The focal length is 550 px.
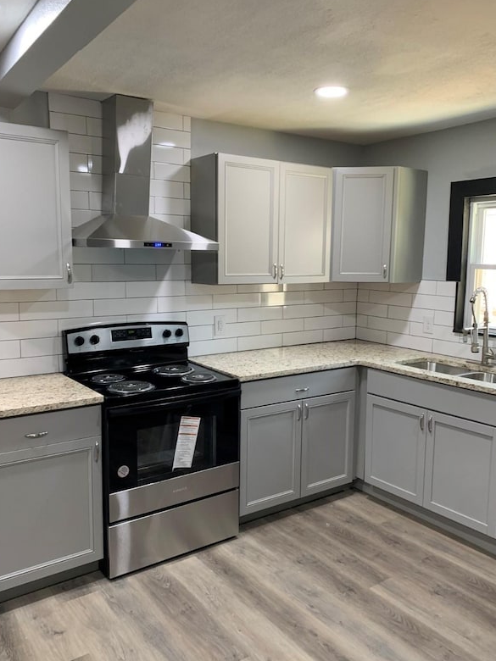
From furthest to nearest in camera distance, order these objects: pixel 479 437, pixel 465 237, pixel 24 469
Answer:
pixel 465 237, pixel 479 437, pixel 24 469

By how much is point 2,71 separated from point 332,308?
105 inches

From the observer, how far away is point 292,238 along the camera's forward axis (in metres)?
3.47

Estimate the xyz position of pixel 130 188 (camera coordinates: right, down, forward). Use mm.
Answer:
(-620, -752, 2920)

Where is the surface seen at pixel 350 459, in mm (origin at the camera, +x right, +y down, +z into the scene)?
(656, 827, 3529)

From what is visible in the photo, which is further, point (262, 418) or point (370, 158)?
point (370, 158)

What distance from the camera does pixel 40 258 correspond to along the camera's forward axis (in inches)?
102

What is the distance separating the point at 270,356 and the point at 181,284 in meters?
0.72

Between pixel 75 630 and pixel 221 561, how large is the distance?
31.0 inches

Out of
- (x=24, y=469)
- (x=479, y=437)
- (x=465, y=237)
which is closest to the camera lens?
(x=24, y=469)

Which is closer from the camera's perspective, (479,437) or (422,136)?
(479,437)

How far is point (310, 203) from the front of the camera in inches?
139

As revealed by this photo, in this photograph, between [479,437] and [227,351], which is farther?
[227,351]

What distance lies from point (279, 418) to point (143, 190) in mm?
1469

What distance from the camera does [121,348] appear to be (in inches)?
122

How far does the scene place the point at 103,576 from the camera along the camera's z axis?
8.68ft

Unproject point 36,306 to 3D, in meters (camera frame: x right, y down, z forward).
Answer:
(-1.11, -0.13, 2.87)

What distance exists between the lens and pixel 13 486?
2.35 m

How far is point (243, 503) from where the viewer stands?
3.07 meters

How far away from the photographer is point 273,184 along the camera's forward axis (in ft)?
10.9

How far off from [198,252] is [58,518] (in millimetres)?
1637

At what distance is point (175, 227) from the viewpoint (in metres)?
2.94

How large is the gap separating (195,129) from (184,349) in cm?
133
